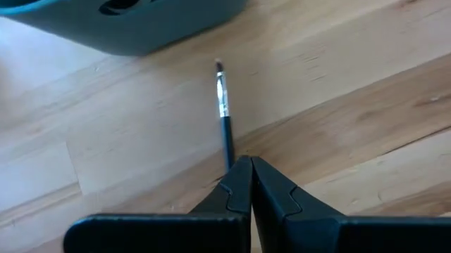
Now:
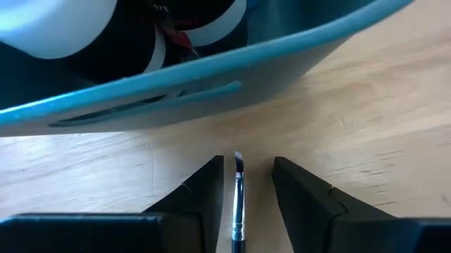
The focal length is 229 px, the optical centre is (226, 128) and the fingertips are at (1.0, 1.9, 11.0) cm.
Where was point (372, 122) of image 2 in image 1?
[310, 22]
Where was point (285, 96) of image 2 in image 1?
[244, 17]
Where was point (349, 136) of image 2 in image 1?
[294, 35]
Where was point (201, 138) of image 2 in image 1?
[186, 58]
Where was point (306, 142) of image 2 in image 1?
[263, 45]
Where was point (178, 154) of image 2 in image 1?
[170, 76]
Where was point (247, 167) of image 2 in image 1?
[225, 68]
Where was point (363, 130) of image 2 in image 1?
[304, 29]
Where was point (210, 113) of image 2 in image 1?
[192, 33]
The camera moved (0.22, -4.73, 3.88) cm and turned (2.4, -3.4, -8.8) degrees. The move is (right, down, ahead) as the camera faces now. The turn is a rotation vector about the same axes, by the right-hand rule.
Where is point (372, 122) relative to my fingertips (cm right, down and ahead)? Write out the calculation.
Match in image 1: (310, 22)
Lens distortion: small
Without the rotation = (310, 22) rotated by (-2.4, 3.4, 8.8) degrees = (339, 46)
Parallax in y = 46 - 122 = -76 px
Pixels from centre = 46 - 128 = -82 px
Depth = (focal length * move down - pixels from centre * move ahead) / parallax = (229 * (-4.73) - (-82) * 3.88) / (-76) = (-1083.17 - (-318.16)) / (-76) = -765.01 / (-76) = 10.1 cm
Right of the camera = (x - centre x) * depth / focal length = (372 - 226) * 10.1 / 229 = 6.4 cm
Down from the camera = (y - centre y) * depth / focal length = (122 - 128) * 10.1 / 229 = -0.3 cm
From the fingertips = (right, down, depth) - fingertips = (6.4, -0.3, 10.1) - (1.0, 1.9, 11.0) = (5.4, -2.2, -0.9) cm
Between the fingers? no
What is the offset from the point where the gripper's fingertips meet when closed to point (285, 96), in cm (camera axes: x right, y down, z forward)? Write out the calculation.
Match in image 1: (244, 17)
Lens distortion: small
Without the rotation = (244, 17) rotated by (-2.4, 3.4, 8.8) degrees = (273, 33)
Parallax in y = 33 - 96 = -63 px
Pixels from centre = 33 - 128 = -95 px
Depth = (focal length * move down - pixels from centre * move ahead) / parallax = (229 * (-4.73) - (-95) * 3.88) / (-63) = (-1083.17 - (-368.6)) / (-63) = -714.57 / (-63) = 11.3 cm
Right of the camera = (x - centre x) * depth / focal length = (285 - 226) * 11.3 / 229 = 2.9 cm
Down from the camera = (y - centre y) * depth / focal length = (96 - 128) * 11.3 / 229 = -1.6 cm
From the fingertips = (right, down, depth) - fingertips = (2.9, -1.6, 11.3) - (1.0, 1.9, 11.0) = (1.9, -3.5, 0.3) cm
Between the fingers? no
